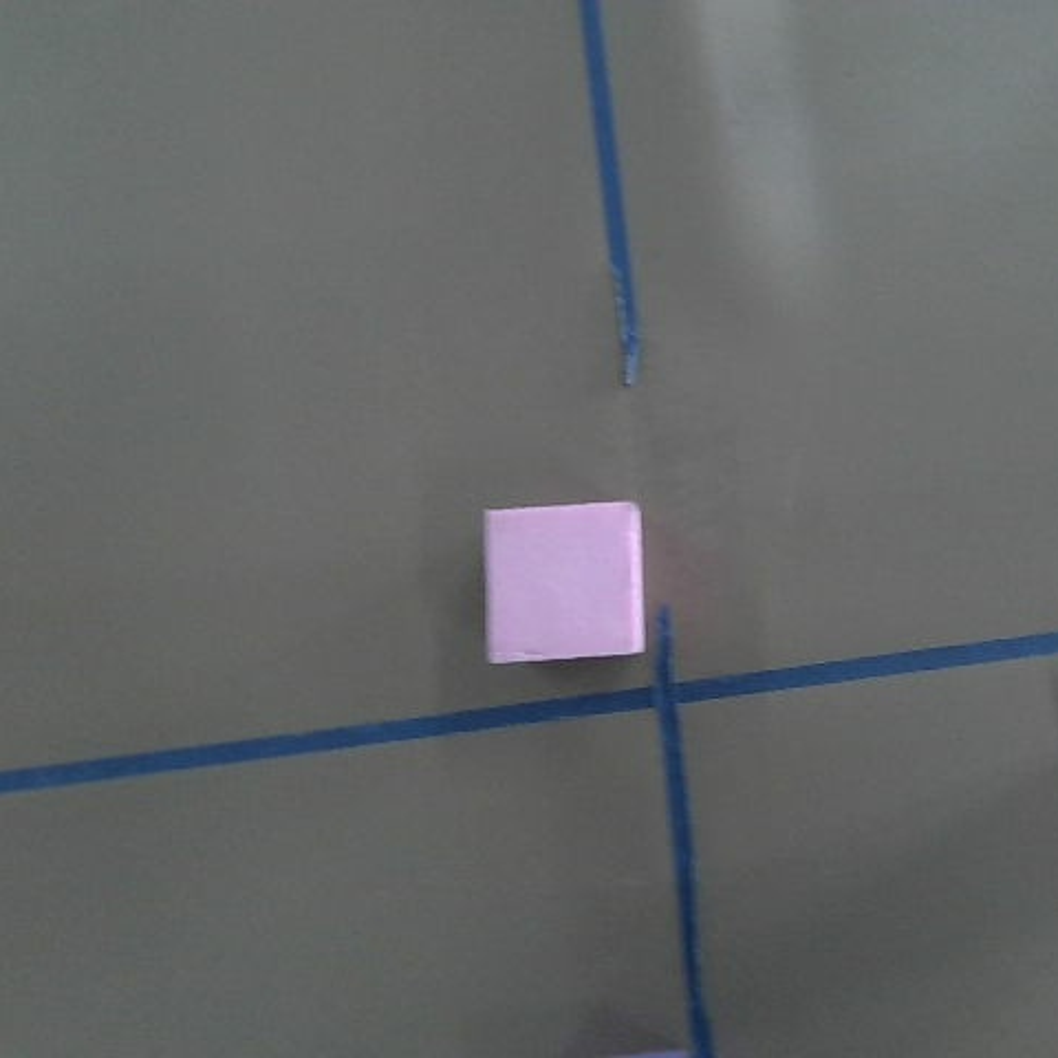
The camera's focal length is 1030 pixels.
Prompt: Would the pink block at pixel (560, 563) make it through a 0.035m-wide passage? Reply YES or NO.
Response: NO

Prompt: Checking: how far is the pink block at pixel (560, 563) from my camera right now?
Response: roughly 39.3cm

